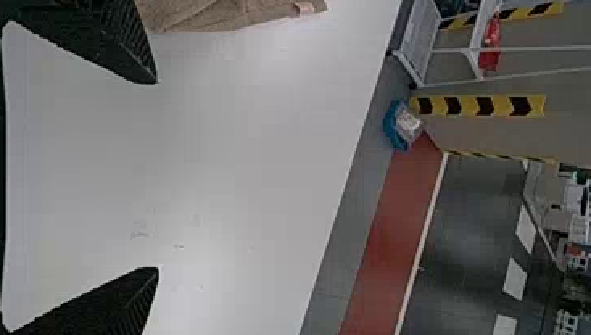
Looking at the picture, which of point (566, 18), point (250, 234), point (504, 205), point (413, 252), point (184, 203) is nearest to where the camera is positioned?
point (184, 203)

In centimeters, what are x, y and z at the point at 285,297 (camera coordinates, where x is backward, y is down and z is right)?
(-53.1, 19.9, -1.5)

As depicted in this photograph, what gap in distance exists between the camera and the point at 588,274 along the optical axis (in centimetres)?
1089.8

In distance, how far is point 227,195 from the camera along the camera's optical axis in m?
0.435

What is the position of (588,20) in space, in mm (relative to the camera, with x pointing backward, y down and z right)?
(-1934, -820, 1630)

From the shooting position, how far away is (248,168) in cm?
45.5

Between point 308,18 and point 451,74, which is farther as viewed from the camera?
point 451,74

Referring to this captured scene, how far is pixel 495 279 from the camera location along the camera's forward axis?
5048 millimetres

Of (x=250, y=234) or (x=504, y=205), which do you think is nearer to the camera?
(x=250, y=234)

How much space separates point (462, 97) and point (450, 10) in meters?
0.803

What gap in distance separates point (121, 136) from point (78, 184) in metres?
0.059

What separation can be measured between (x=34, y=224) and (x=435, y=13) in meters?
2.665

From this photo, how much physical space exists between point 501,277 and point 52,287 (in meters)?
6.281

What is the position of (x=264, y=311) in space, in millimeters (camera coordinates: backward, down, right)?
(-503, 210, -45)

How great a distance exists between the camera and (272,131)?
0.477 metres

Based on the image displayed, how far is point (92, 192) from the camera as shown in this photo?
324mm

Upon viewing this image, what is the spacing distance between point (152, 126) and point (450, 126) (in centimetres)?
248.2

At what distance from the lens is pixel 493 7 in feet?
6.787

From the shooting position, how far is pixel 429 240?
3.063 meters

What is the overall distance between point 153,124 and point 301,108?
221 millimetres

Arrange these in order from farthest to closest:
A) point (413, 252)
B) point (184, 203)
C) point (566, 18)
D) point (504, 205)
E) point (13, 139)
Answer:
1. point (504, 205)
2. point (413, 252)
3. point (566, 18)
4. point (184, 203)
5. point (13, 139)

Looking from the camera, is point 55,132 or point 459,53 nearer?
point 55,132

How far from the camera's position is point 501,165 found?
457.4 centimetres
